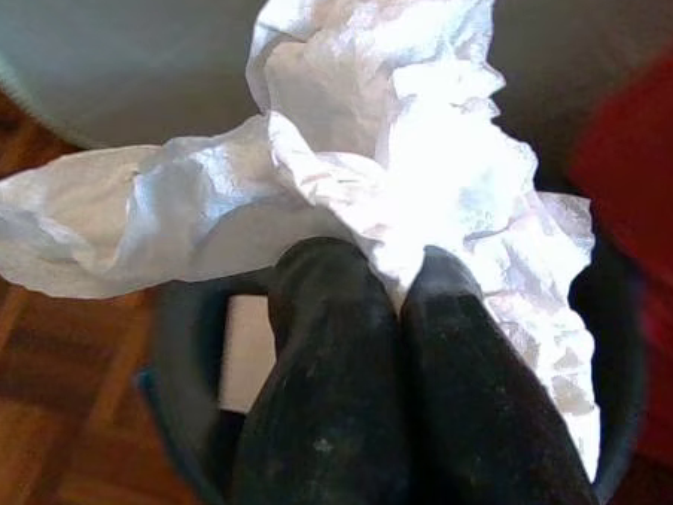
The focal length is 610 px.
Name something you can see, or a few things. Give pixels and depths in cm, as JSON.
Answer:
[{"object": "crumpled white tissue", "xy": [375, 160], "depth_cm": 9.9}]

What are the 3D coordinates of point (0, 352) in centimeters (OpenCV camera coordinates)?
(-36.8, 10.9, 68.4)

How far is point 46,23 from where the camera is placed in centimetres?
54.0

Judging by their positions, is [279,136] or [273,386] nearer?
[273,386]

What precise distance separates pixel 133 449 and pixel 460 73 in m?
0.617

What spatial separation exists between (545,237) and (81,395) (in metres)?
0.637

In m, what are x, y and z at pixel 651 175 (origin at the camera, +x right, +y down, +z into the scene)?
(0.163, -0.040, 0.297)

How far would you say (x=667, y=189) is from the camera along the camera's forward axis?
29.0 cm

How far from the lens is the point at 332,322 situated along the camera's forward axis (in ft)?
0.208

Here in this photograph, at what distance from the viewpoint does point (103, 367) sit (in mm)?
666

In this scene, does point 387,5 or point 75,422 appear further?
point 75,422

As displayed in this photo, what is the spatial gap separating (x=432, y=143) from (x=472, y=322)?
0.048 metres

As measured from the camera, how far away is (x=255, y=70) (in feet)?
0.404

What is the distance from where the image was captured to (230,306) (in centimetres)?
42.7

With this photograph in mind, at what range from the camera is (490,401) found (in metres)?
0.057

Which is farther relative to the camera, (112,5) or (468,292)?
(112,5)

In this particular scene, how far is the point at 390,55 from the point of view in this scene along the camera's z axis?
0.350 ft

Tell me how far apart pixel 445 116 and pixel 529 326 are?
4.4 centimetres
